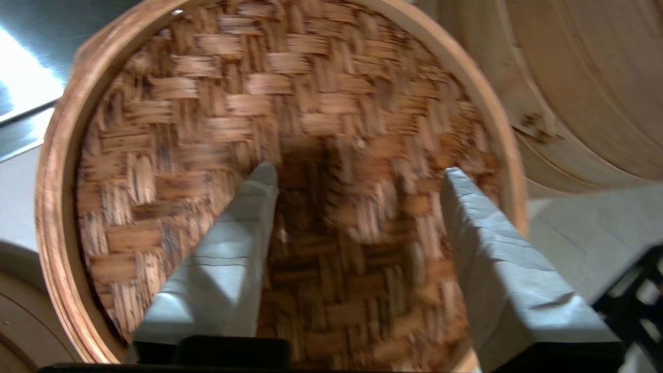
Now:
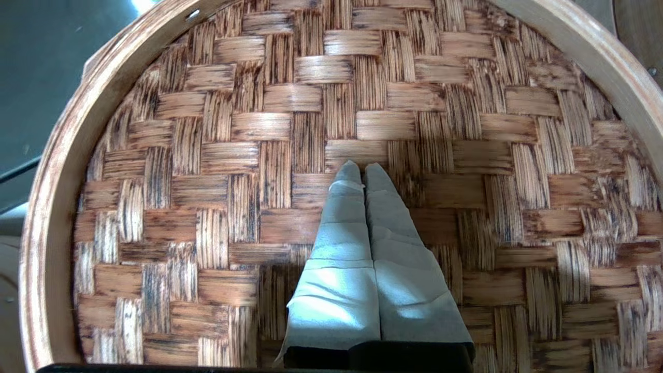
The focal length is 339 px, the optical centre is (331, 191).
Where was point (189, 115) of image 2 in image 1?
[186, 96]
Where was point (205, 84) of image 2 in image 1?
[194, 72]
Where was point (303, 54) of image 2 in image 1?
[273, 51]
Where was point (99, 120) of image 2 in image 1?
[93, 102]
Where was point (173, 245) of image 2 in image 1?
[189, 201]
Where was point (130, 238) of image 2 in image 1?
[143, 201]
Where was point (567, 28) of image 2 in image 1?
[438, 43]
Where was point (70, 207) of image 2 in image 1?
[71, 181]
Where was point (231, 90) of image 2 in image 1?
[219, 77]
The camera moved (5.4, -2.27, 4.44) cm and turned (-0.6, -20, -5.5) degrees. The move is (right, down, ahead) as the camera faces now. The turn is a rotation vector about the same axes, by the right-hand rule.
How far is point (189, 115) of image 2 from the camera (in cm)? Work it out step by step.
Match in image 1: (186, 96)
Lens distortion: small
With the camera's turn undone = (186, 96) rotated by (0.6, 20, 5.5) degrees = (321, 92)
Disparity in x = 321 - 189 = 132 px
Pixels from centre = 321 - 331 = -10 px
Depth = (focal length * move right - pixels from centre * move ahead) / disparity = (339 * 5.4 - (-10) * 4.44) / 132 = (1830.6 - (-44.4)) / 132 = 1875 / 132 = 14.2 cm
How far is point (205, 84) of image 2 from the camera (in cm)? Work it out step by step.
Match in image 1: (194, 72)
Lens distortion: small
With the camera's turn undone = (194, 72) rotated by (0.6, 20, 5.5) degrees = (330, 70)
Disparity in x = 330 - 205 = 125 px
Pixels from centre = 330 - 331 = -1 px
Depth = (focal length * move right - pixels from centre * move ahead) / disparity = (339 * 5.4 - (-1) * 4.44) / 125 = (1830.6 - (-4.44)) / 125 = 1835.04 / 125 = 14.7 cm
